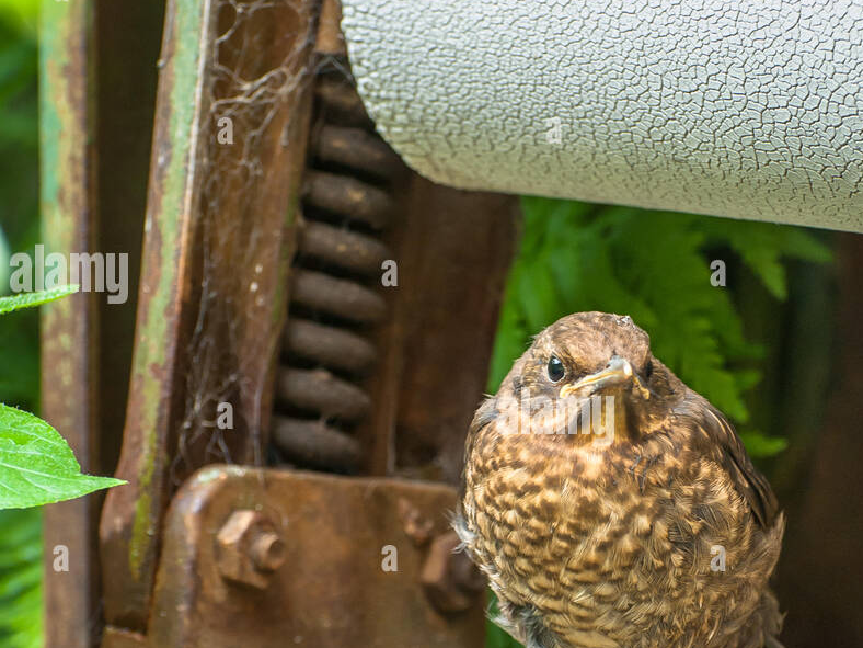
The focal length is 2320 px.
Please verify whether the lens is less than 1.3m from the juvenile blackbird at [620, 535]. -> yes
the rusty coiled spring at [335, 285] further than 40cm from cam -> yes
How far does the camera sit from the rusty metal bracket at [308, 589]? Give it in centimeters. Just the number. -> 77.4
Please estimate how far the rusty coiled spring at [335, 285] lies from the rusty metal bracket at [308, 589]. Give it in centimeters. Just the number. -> 10.3
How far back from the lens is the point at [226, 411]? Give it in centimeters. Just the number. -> 77.7
